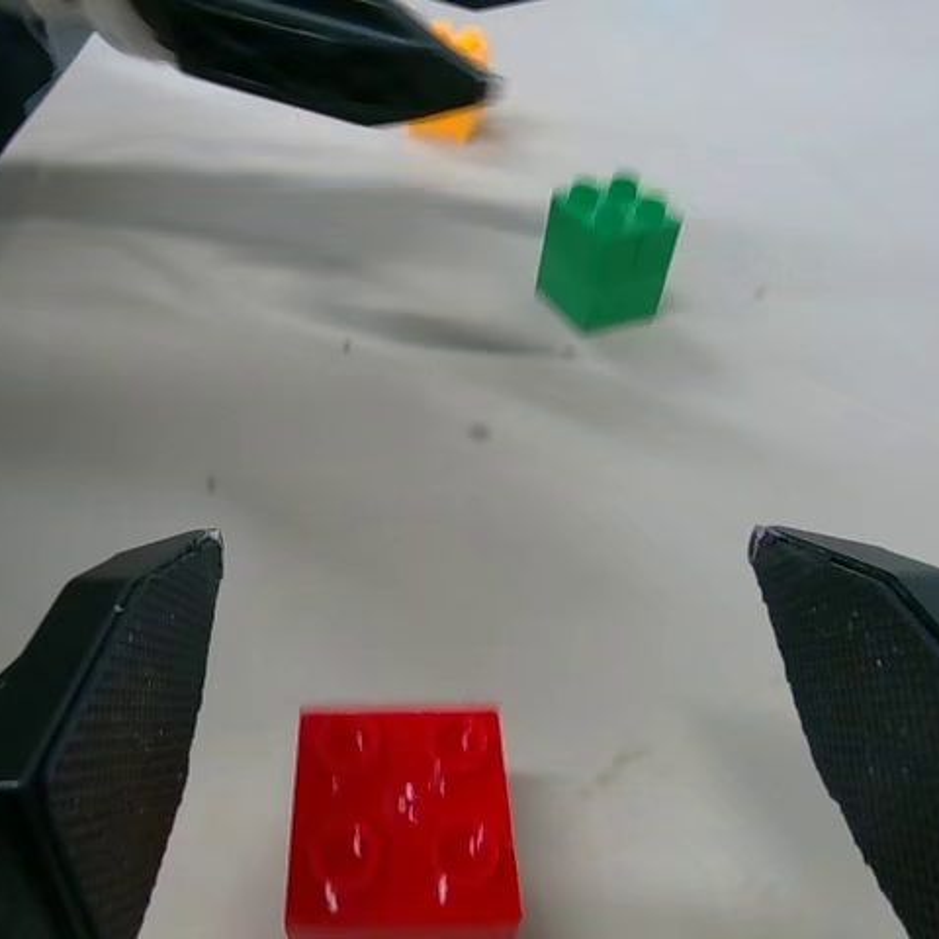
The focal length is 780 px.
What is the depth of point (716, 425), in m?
0.221
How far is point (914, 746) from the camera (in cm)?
7.0
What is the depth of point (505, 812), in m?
0.110
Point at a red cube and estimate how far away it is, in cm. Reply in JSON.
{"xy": [407, 844], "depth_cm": 10.7}
